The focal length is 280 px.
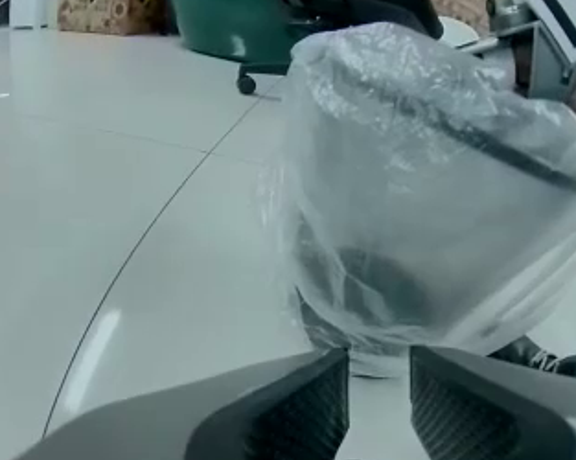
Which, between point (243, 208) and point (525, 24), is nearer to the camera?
point (525, 24)

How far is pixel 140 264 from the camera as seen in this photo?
35.1 centimetres

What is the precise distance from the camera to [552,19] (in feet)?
0.270

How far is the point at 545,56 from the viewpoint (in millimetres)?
96

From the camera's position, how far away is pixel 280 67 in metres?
0.900

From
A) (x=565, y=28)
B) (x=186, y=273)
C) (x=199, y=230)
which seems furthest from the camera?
(x=199, y=230)

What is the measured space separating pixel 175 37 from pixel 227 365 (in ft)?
6.803

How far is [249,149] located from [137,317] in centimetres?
43.2

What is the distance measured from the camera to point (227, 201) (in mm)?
476

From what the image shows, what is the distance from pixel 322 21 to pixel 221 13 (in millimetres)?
648

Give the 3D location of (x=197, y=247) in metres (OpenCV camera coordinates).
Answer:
(-0.121, 0.023, 0.388)

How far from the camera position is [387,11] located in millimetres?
582

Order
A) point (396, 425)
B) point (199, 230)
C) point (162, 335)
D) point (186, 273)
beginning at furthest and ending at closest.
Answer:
point (199, 230)
point (186, 273)
point (162, 335)
point (396, 425)

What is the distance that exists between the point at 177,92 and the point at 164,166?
1.467 ft

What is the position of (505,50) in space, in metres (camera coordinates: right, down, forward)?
(0.128, -0.117, 0.119)

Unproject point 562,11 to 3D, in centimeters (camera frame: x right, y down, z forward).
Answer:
(13.8, -12.5, 7.7)

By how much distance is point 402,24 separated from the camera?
61.3 centimetres

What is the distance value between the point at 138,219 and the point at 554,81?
485 millimetres

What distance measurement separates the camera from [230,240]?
40.8 centimetres

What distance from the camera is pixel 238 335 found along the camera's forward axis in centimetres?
30.0

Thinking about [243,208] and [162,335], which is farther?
[243,208]

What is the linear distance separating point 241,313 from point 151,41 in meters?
1.797

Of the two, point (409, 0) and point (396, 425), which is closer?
point (396, 425)
